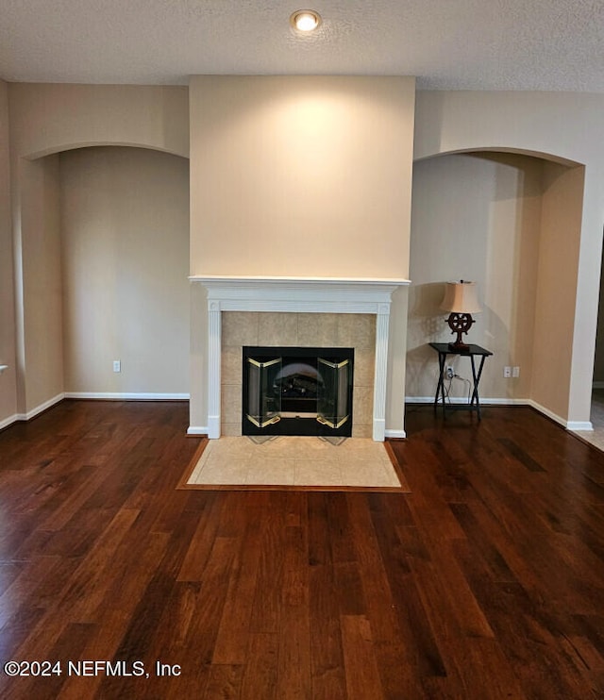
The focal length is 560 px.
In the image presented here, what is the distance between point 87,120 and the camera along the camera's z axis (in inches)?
179

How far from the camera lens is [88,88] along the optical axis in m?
4.50

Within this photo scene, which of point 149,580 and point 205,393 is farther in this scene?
point 205,393

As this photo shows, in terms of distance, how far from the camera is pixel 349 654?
2.03 m

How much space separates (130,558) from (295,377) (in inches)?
87.0

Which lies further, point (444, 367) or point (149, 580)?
point (444, 367)

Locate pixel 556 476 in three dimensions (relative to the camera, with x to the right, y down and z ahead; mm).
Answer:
(1710, 853, 3787)

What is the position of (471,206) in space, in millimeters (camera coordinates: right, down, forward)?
(1629, -1384, 5418)

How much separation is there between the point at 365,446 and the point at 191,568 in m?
2.05

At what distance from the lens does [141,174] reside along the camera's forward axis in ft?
17.5

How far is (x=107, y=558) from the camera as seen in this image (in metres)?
2.65

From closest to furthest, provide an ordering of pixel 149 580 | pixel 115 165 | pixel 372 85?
pixel 149 580 < pixel 372 85 < pixel 115 165

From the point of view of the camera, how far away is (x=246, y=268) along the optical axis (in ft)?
14.5

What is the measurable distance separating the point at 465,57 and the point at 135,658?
12.9 ft

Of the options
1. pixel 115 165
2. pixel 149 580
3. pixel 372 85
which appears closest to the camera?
pixel 149 580

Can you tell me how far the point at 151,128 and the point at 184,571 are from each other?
347cm

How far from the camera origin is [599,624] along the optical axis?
222 cm

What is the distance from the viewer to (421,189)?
17.6 ft

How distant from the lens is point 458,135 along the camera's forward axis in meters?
4.53

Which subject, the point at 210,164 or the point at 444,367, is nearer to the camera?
the point at 210,164

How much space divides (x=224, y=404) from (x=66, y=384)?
197cm

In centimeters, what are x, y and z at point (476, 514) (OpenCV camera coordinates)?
(99, 93, 319)

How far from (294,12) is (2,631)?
3318 mm
